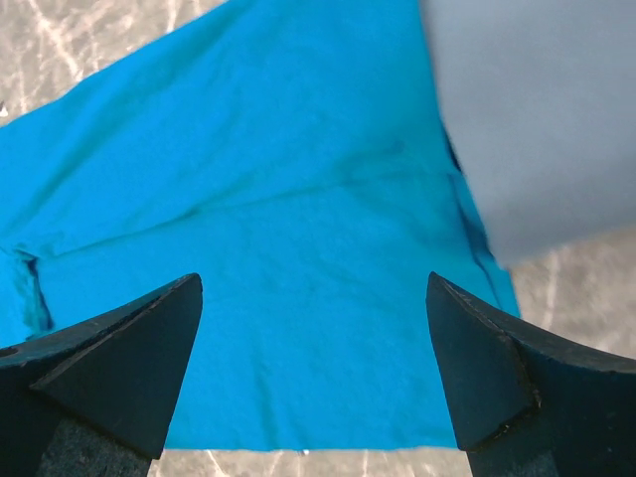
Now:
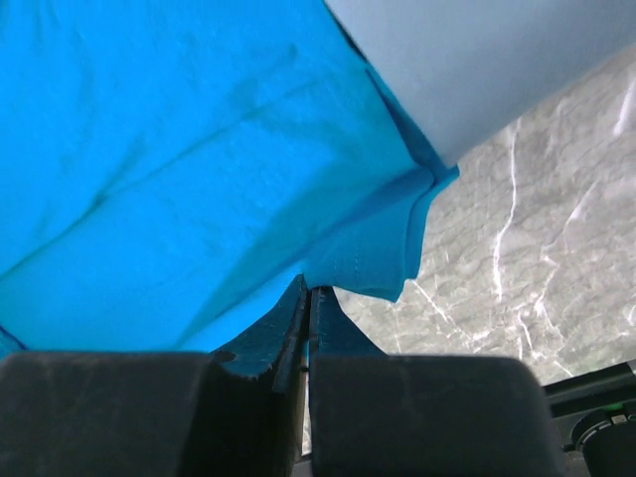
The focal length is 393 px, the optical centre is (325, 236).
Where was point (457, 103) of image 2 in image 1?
[521, 218]
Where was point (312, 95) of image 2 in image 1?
[401, 183]
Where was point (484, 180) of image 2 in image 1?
[525, 295]
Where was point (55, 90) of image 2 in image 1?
[201, 121]
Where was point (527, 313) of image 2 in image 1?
hidden
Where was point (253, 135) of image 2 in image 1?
[342, 200]
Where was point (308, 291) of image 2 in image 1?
on the gripper
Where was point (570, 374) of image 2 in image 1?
out of view
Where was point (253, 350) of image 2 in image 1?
on the gripper
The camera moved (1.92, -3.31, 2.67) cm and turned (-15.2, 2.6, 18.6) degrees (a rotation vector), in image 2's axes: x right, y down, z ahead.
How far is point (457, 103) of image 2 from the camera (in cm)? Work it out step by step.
Same point in image 1: (521, 218)
Lens distortion: small
Without the rotation = (521, 218) rotated by (15.2, -2.6, -18.6) degrees = (478, 50)
Disparity in y = 50 - 103 = -53 px
Pixels from centre = 50 - 236 = -186 px
Depth = (focal length · move down - pixels from centre · move ahead) / disparity = (393 · (-3.31) - (-186) · 2.67) / (-53) = (-1300.83 - (-496.62)) / (-53) = -804.21 / (-53) = 15.2 cm
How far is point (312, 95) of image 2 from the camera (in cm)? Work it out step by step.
Same point in image 1: (401, 183)
Lens distortion: small
Without the rotation = (401, 183) rotated by (15.2, -2.6, -18.6) degrees = (348, 52)
Disparity in y = 52 - 95 = -43 px
Pixels from centre = 52 - 236 = -184 px
Depth = (focal length · move down - pixels from centre · move ahead) / disparity = (393 · (-3.31) - (-184) · 2.67) / (-43) = (-1300.83 - (-491.28)) / (-43) = -809.55 / (-43) = 18.8 cm
